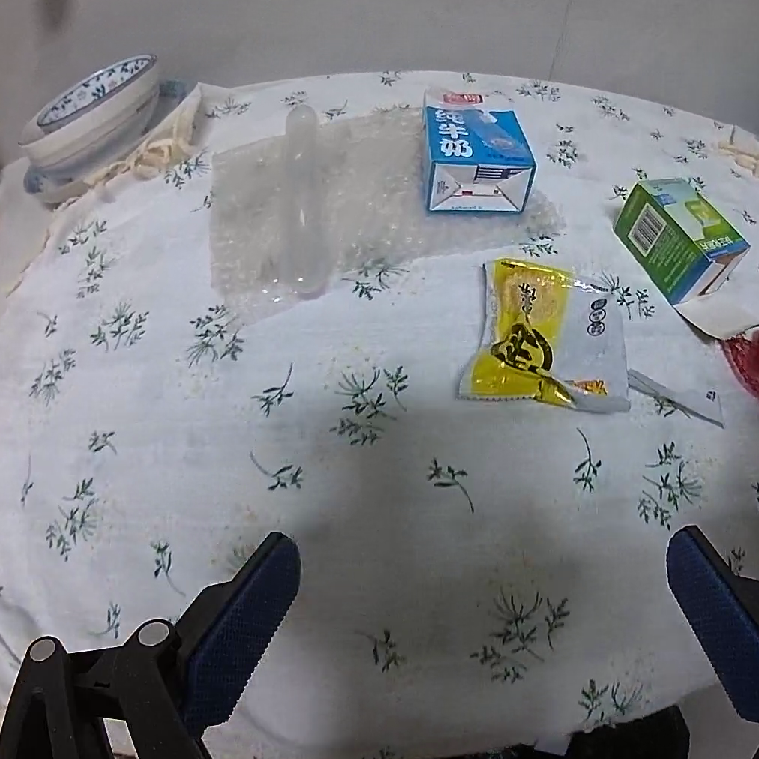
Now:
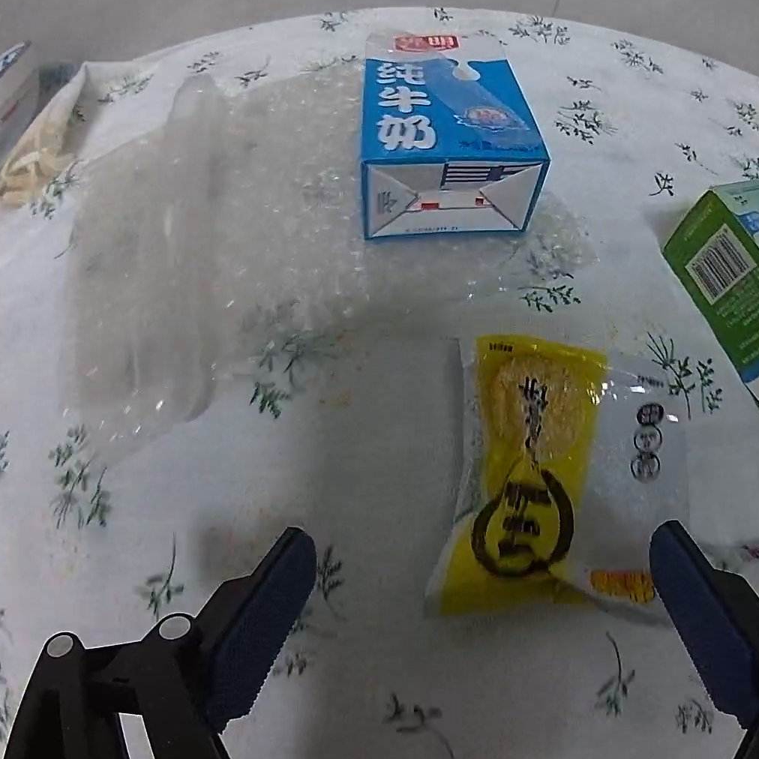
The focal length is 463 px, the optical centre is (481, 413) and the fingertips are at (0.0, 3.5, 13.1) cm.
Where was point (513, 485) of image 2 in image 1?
[515, 330]
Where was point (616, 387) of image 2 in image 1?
[578, 289]
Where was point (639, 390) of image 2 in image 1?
[591, 291]
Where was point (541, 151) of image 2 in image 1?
[532, 160]
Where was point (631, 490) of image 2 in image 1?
[588, 341]
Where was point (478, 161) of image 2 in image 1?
[496, 165]
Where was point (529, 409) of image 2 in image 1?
[524, 298]
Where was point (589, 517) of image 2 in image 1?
[562, 355]
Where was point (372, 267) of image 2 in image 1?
[430, 227]
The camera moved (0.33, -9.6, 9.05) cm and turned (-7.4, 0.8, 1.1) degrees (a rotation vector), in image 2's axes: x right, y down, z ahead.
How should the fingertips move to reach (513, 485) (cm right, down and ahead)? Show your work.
Same point in image 1: (515, 330)
Lens distortion: small
Corrected for the turn = (515, 330) rotated by (7.4, -0.8, -1.1) degrees = (507, 266)
Disparity in y = 266 - 485 = -219 px
Pixels from centre = 266 - 413 = -147 px
Depth = (focal length * move down - pixels from centre * move ahead) / disparity = (463 * (-9.6) - (-147) * 9.05) / (-219) = (-4444.8 - (-1330.35)) / (-219) = -3114.45 / (-219) = 14.2 cm
Right of the camera = (x - centre x) * depth / focal length = (513 - 481) * 14.2 / 463 = 1.0 cm
Down from the camera = (y - centre y) * depth / focal length = (485 - 413) * 14.2 / 463 = 2.2 cm
Offset = (right, down, depth) - fingertips = (1.0, 2.2, 14.2) - (0.0, 3.5, 13.1) = (1.0, -1.3, 1.1) cm
Between the fingers? maybe
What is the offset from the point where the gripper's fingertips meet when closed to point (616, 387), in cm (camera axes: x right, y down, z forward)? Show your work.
Same point in image 1: (578, 289)
Lens distortion: small
Corrected for the turn = (578, 289) rotated by (7.4, -0.8, -1.1) degrees = (572, 221)
Disparity in y = 221 - 387 = -166 px
Pixels from centre = 221 - 413 = -192 px
Depth = (focal length * move down - pixels from centre * move ahead) / disparity = (463 * (-9.6) - (-192) * 9.05) / (-166) = (-4444.8 - (-1737.6)) / (-166) = -2707.2 / (-166) = 16.3 cm
Right of the camera = (x - centre x) * depth / focal length = (616 - 481) * 16.3 / 463 = 4.8 cm
Down from the camera = (y - centre y) * depth / focal length = (387 - 413) * 16.3 / 463 = -0.9 cm
Offset = (right, down, depth) - fingertips = (4.8, -0.9, 16.3) - (0.0, 3.5, 13.1) = (4.8, -4.4, 3.2) cm
Between the fingers? no
